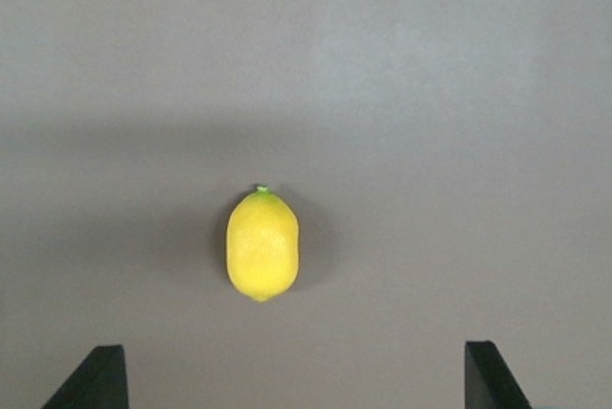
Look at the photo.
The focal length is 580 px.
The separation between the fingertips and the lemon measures 28.1 cm.
